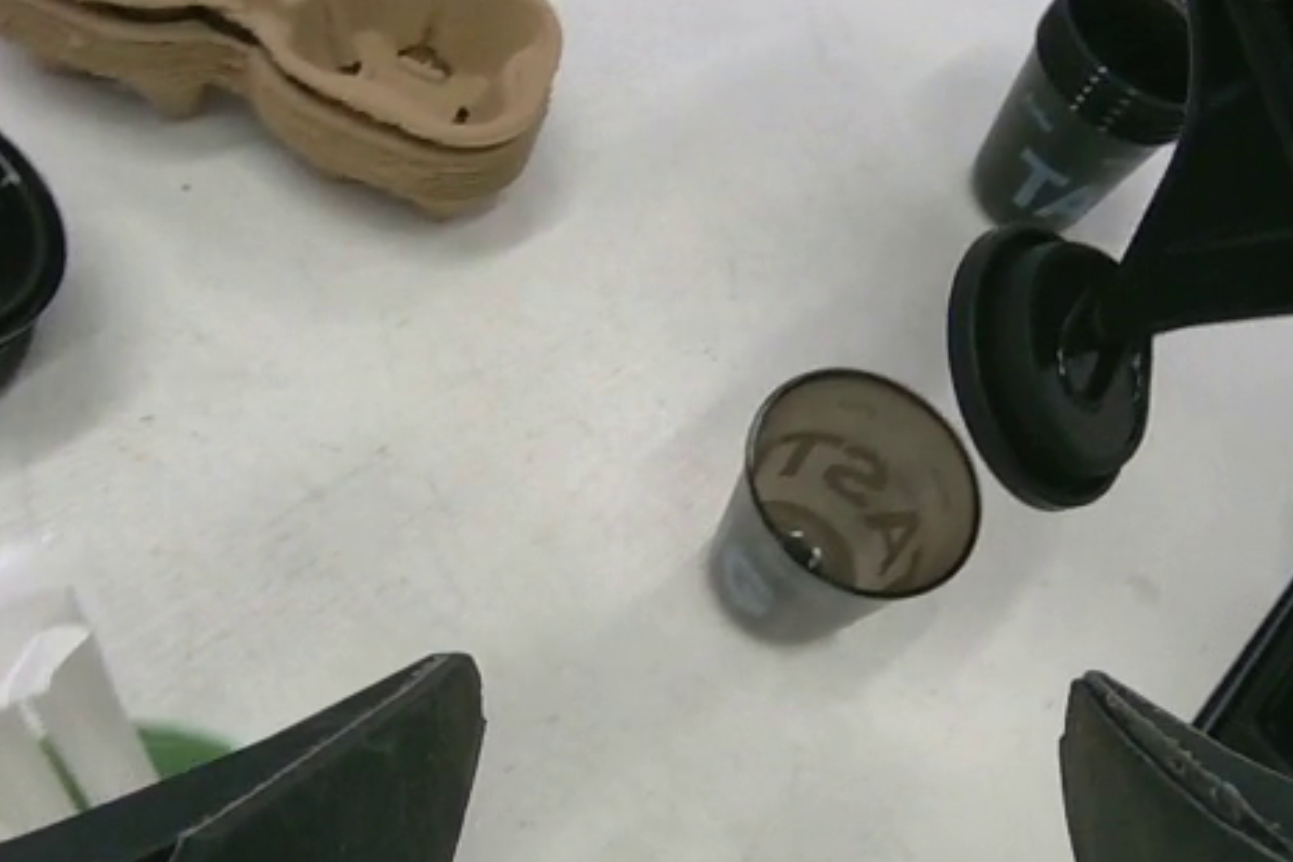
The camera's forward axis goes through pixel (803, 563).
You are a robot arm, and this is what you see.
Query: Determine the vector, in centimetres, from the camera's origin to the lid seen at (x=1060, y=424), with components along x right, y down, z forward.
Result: (7.3, -4.0, 31.2)
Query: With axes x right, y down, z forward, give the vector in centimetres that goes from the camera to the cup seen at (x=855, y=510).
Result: (2.0, -2.1, 43.3)
